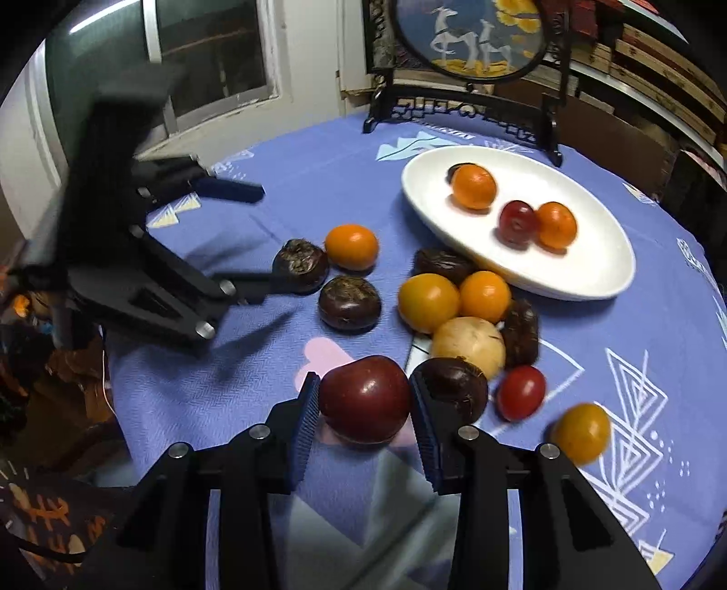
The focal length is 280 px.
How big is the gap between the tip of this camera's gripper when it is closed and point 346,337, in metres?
0.052

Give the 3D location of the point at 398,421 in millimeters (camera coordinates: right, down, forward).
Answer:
(14, 47, 108)

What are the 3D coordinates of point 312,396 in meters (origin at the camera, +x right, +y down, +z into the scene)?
(-0.020, 0.033, 0.101)

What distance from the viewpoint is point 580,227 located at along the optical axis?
24.2 centimetres

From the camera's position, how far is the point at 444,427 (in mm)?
78

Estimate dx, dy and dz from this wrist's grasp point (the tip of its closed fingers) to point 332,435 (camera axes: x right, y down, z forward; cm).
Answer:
(-1.9, 3.1, 0.8)

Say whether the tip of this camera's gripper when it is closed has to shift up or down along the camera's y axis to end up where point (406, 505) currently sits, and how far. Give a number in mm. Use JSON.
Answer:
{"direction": "down", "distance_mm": 60}

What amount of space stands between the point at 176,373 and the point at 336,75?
159.5 cm

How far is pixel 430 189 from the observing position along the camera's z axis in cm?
27.1

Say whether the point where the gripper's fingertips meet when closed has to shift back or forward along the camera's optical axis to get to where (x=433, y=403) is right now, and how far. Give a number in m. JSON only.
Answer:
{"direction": "back", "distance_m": 0.039}

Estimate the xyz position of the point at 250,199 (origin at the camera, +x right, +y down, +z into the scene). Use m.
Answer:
(-0.093, -0.088, 0.200)

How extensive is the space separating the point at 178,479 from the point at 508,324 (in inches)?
6.51

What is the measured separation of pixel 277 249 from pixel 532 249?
231 mm

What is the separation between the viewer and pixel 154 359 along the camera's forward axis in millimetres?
165

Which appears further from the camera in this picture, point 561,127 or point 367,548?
point 561,127

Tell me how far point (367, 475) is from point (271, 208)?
27.0cm

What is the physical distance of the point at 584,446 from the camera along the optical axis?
3.79 inches

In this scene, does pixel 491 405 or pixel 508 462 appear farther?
pixel 491 405

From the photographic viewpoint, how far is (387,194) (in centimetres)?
28.8

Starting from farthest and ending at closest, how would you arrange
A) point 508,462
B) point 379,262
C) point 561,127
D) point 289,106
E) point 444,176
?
1. point 289,106
2. point 561,127
3. point 444,176
4. point 379,262
5. point 508,462

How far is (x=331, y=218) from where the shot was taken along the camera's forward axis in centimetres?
26.1

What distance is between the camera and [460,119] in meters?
0.451

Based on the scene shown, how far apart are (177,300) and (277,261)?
0.323ft

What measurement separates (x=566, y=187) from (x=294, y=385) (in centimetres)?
38.1

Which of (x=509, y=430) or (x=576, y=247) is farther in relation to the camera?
(x=576, y=247)

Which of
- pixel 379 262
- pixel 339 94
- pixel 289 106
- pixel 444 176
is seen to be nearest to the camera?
pixel 379 262

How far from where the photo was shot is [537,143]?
0.430m
